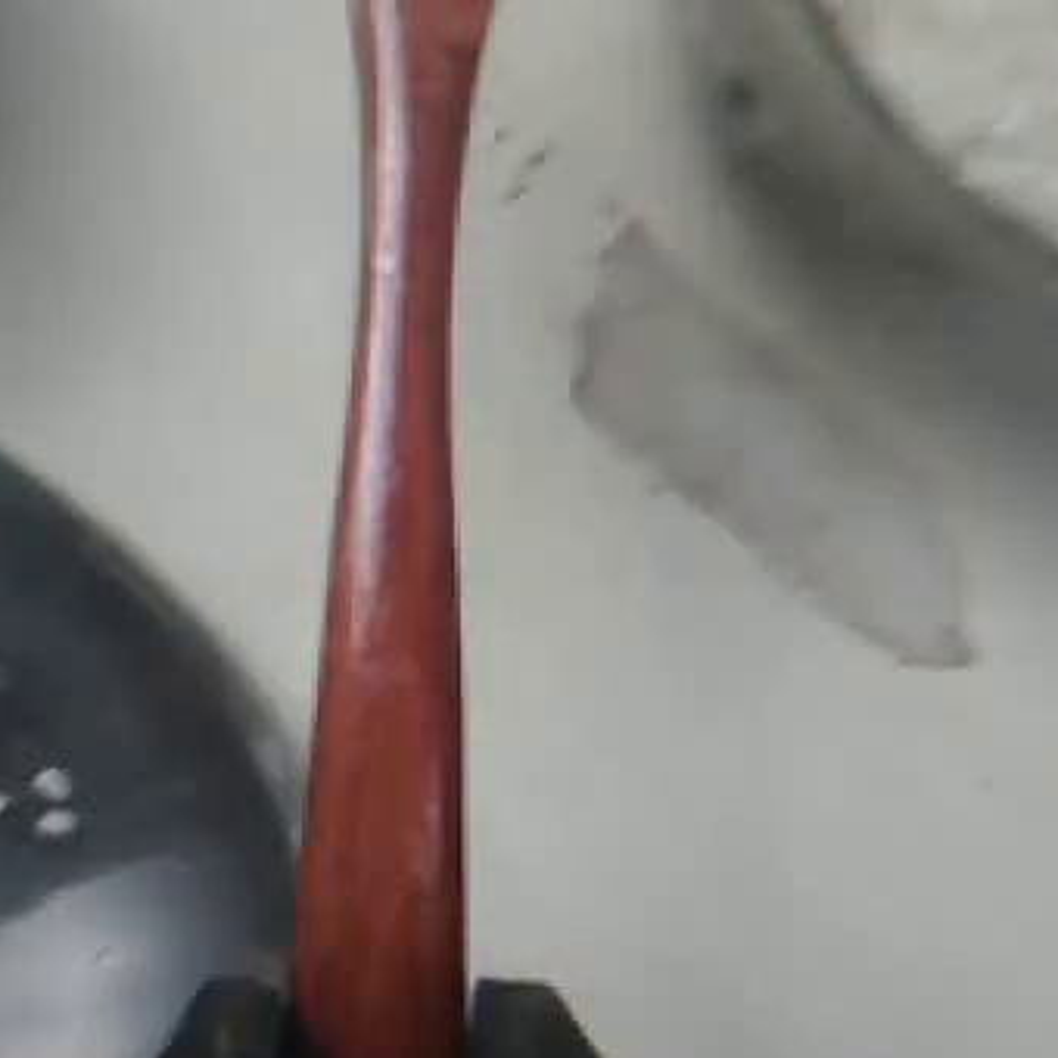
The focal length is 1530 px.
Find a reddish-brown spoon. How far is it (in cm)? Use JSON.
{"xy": [378, 981], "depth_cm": 10.9}
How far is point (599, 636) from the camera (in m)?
0.242
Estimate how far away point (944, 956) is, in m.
0.263
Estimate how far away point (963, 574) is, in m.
0.259
